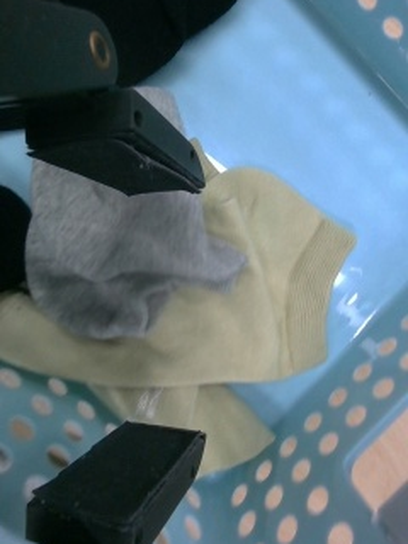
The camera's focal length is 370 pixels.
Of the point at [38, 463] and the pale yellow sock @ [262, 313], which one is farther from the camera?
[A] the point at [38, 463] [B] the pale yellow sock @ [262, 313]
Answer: [B]
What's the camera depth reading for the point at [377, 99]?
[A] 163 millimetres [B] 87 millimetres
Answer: [A]
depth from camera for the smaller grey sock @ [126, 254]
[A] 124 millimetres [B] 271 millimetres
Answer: [A]
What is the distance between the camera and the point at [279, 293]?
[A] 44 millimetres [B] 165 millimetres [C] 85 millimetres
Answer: [B]
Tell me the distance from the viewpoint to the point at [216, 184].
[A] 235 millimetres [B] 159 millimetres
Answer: [B]
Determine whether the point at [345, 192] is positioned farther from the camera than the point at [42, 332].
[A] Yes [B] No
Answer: [A]
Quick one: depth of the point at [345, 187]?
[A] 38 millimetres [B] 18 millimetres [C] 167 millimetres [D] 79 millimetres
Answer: [C]
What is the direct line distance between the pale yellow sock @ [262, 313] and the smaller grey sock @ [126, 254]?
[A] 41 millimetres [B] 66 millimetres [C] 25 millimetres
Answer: [B]
